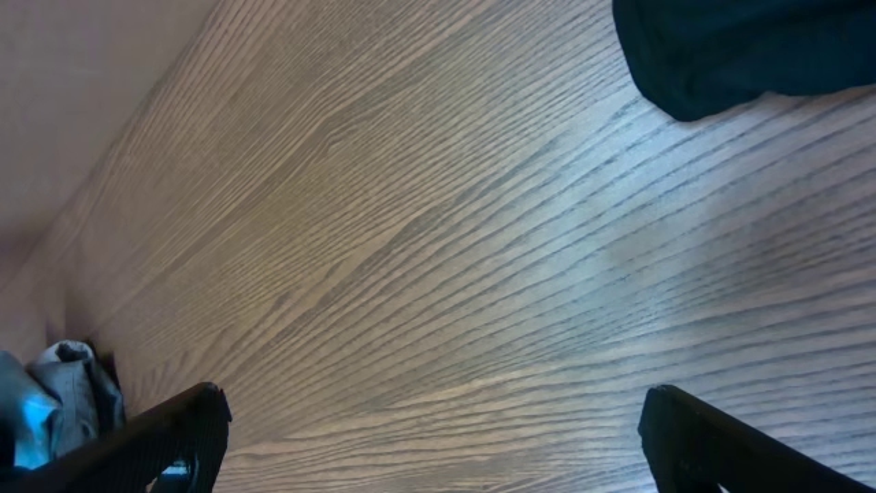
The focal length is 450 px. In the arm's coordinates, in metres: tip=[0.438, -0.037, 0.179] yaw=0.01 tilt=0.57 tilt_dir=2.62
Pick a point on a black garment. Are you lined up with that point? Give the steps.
Black garment: pixel (716, 52)
Going straight down, the gripper lands at: (592, 262)
Offset right in the image ≈ 0.051 m
Offset up in the image ≈ 0.102 m
Image right, in the arm's axes = (cos(yaw), sin(yaw)) = (cos(0.01), sin(0.01)) = (1.000, 0.010)
Image up, in the arm's axes = (-sin(yaw), cos(yaw)) = (-0.010, 1.000)
Move = offset right × image right + offset up × image up = 0.051 × (1.000, 0.010) + 0.102 × (-0.010, 1.000) = (0.050, 0.103) m
Target = tip + move = (0.438, -0.037) + (0.050, 0.103) = (0.488, 0.066) m
Distance to move = √(0.050² + 0.103²) = 0.114 m
Lined up (within 0.02 m)? 0.114 ≥ 0.02, so no
